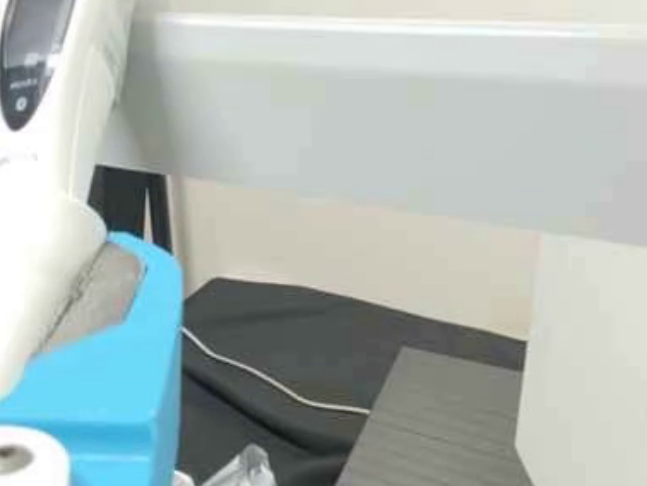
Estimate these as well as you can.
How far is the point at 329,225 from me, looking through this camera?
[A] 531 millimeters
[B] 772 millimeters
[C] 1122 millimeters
[C] 1122 millimeters
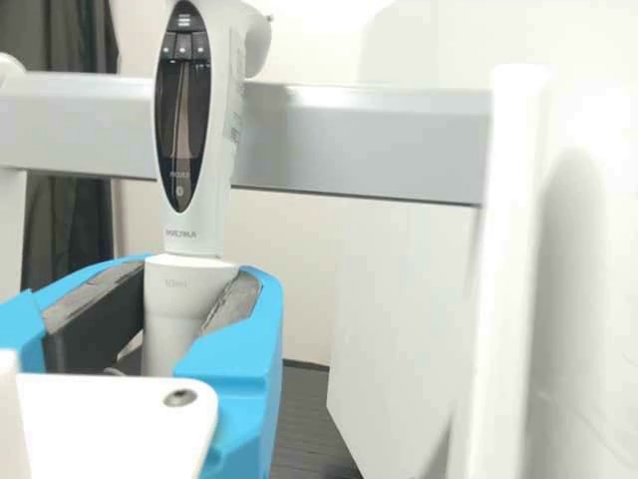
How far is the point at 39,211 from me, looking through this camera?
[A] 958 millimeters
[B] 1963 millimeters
[A] 958 millimeters
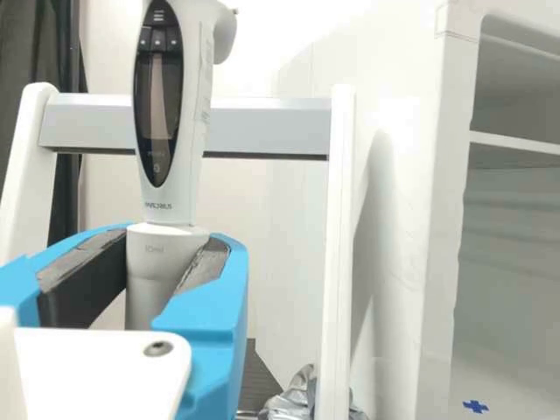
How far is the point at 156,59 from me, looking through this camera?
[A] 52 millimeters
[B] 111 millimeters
[B] 111 millimeters
